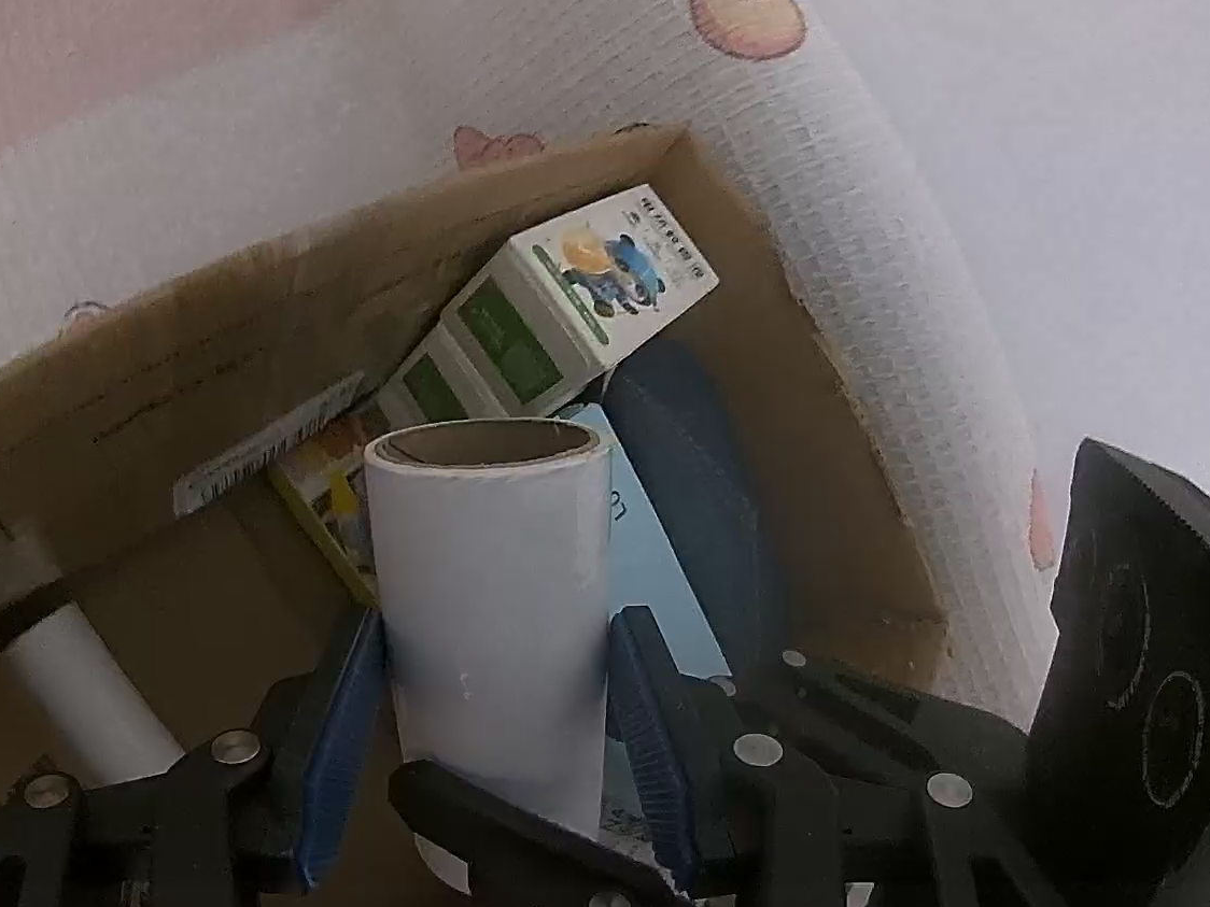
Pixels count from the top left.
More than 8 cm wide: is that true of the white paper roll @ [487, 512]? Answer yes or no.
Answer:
No
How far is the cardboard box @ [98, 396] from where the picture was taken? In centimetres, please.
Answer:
11.2 cm
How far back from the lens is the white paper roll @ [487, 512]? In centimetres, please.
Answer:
9.8 cm
